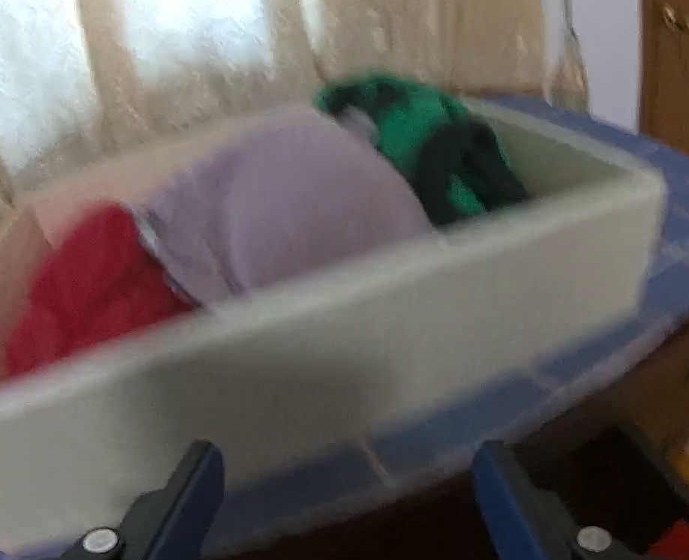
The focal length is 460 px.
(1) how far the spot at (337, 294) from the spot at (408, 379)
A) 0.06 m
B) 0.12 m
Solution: A
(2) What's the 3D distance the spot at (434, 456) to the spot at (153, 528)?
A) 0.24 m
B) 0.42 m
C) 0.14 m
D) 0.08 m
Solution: C
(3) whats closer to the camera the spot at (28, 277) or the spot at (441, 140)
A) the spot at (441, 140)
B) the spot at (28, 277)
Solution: A
